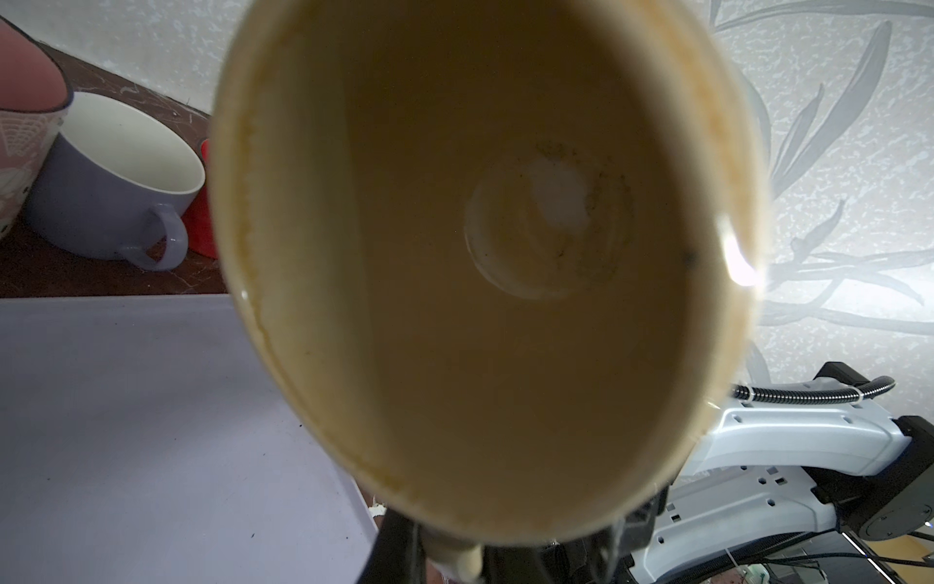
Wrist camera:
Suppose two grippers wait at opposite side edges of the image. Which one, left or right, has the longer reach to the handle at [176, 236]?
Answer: right
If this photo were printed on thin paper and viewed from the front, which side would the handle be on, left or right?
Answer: left
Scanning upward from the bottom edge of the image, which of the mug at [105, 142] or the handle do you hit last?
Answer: the mug
